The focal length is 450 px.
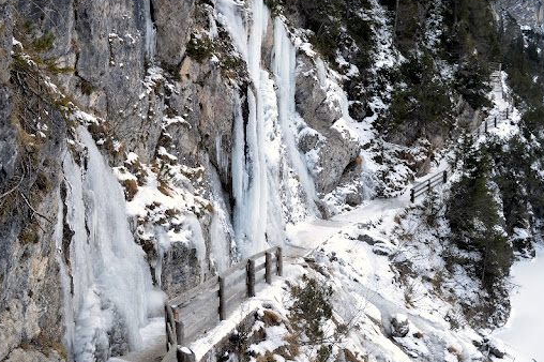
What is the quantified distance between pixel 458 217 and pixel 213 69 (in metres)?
13.6

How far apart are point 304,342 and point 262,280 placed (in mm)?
2054

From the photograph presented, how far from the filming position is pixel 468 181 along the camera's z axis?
1980 cm

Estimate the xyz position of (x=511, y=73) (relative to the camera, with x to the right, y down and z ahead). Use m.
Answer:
(24.04, -10.82, 44.28)

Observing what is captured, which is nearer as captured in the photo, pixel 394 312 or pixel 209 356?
pixel 209 356

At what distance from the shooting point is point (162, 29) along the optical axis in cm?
1081

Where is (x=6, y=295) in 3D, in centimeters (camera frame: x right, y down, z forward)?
(-231, 99, 411)

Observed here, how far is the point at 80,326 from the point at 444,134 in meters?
24.3

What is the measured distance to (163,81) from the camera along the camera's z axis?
10.6 metres

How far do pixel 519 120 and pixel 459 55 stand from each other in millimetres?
8113

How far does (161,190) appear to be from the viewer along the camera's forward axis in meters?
9.26

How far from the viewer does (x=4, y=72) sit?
3.87m

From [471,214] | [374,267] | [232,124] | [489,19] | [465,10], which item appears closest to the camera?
[232,124]

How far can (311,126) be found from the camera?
1943 cm

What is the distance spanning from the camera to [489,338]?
14376 mm

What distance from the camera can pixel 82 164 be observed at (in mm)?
6775

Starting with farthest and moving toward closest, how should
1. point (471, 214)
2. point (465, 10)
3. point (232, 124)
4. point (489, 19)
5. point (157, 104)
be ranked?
point (489, 19)
point (465, 10)
point (471, 214)
point (232, 124)
point (157, 104)

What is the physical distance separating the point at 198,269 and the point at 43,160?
15.9 ft

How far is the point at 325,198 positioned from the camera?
61.9 ft

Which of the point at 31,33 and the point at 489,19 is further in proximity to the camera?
the point at 489,19

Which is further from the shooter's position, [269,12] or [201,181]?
[269,12]

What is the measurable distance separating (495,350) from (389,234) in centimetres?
543

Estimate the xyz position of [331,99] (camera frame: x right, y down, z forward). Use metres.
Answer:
(2.63, -3.61, 19.87)
